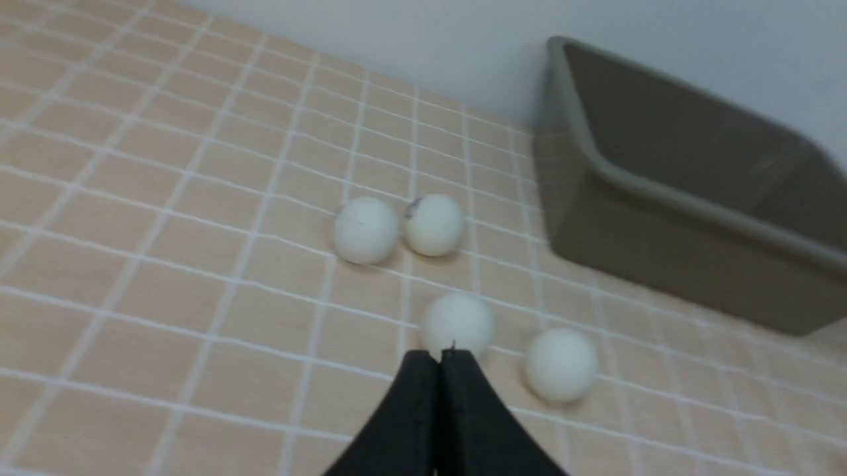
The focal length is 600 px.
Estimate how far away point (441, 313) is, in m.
0.306
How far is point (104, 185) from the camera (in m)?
0.327
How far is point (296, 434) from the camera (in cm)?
26.0
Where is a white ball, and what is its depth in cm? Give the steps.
Position in the image: (366, 230)
Opposite edges: (366, 197), (366, 264)
Size in pixels = 264 − 197 = 67 px
True size ≈ 3.8 cm
Distance from the camera = focal length × true size ÷ size in pixels = 600 × 3.8 ÷ 67 = 34.0 cm
